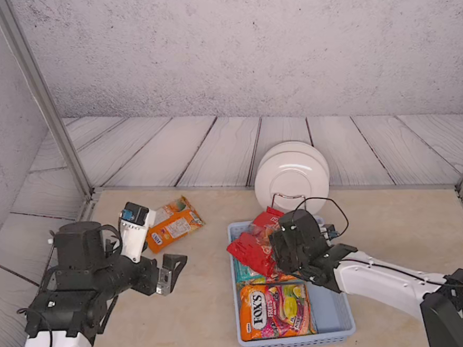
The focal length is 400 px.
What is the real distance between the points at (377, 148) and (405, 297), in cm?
69.8
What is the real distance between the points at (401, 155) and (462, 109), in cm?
19.8
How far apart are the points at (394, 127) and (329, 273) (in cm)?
61.0
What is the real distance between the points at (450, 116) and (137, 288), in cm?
92.3
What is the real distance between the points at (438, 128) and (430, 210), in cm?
23.9
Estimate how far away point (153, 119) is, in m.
1.08
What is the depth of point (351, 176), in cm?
124.0
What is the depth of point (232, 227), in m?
1.03
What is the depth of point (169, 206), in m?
1.16
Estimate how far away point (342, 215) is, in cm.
82.7
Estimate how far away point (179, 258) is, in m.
0.69
